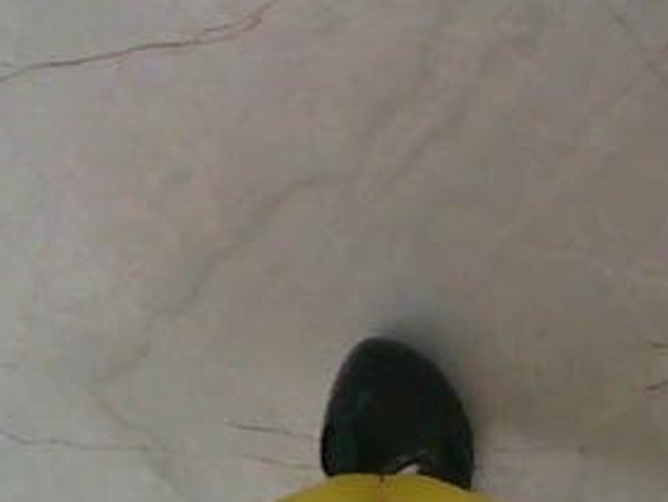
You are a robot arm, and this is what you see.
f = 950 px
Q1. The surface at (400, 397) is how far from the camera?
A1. 10.1 centimeters

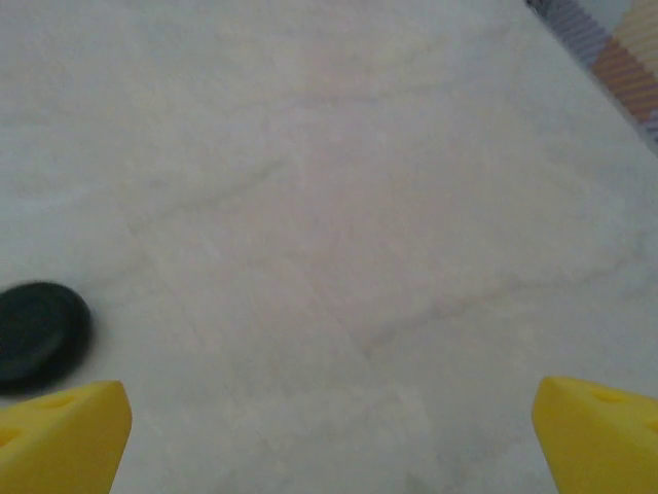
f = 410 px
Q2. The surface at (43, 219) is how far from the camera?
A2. 21.9 centimeters

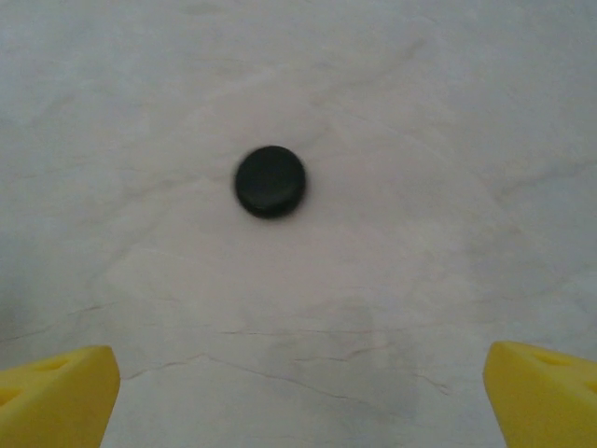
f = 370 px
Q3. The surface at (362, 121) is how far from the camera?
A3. 25.6 centimeters

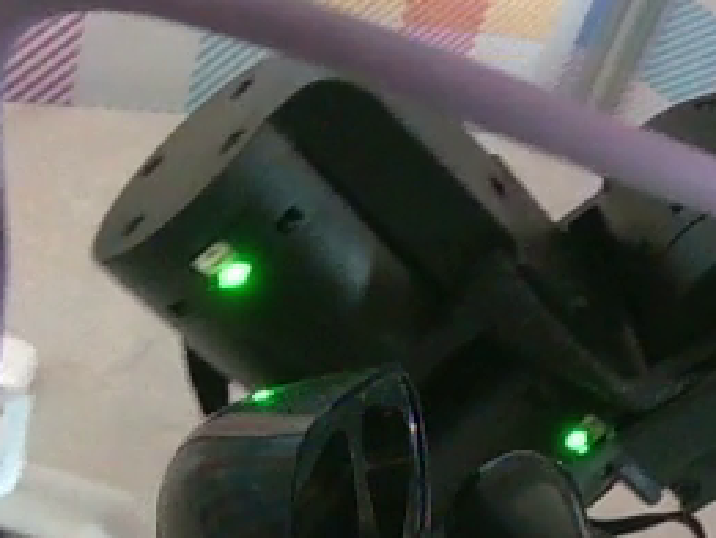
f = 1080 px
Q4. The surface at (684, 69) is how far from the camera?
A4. 101.8 centimeters

